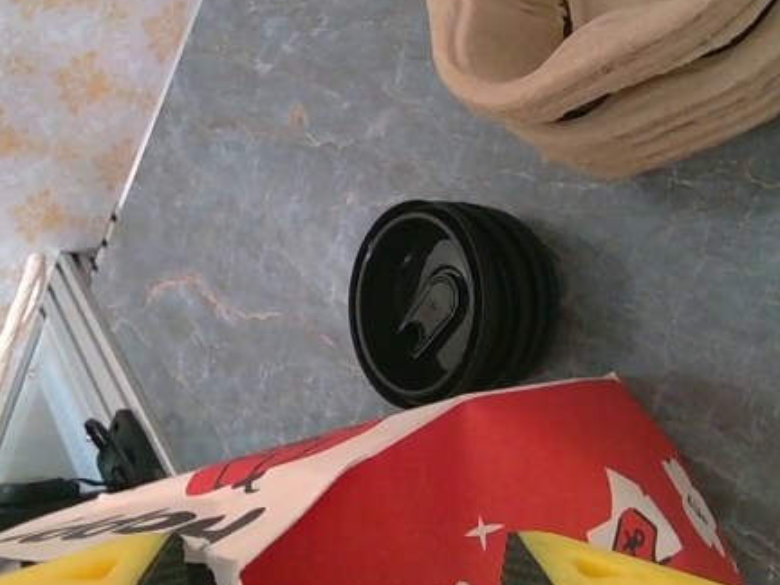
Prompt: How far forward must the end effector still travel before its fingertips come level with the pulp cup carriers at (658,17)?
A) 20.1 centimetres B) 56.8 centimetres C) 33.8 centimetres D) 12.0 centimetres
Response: D)

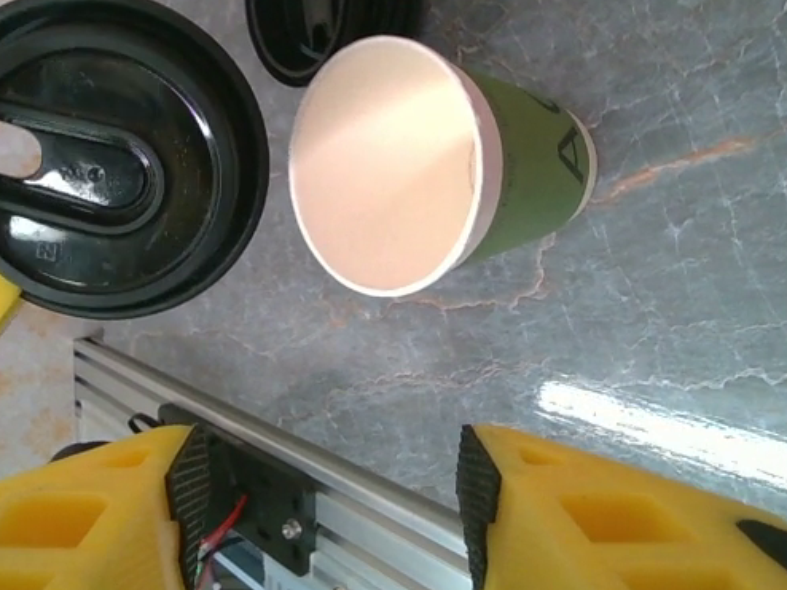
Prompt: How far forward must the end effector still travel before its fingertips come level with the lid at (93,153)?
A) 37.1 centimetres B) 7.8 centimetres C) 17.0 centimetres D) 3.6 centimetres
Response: B)

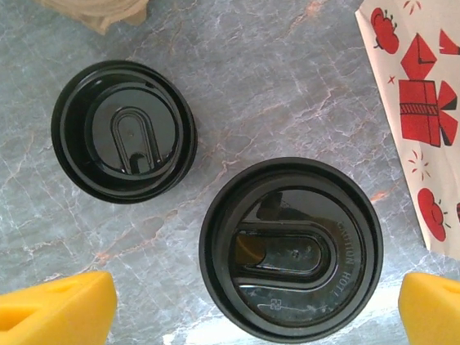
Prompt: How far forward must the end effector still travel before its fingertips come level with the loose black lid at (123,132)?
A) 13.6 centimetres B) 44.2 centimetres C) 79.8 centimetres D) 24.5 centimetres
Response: A)

